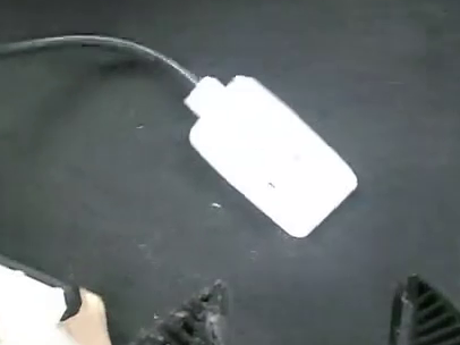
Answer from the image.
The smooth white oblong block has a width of 3.4 centimeters.
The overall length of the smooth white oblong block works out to 6.7 centimeters.
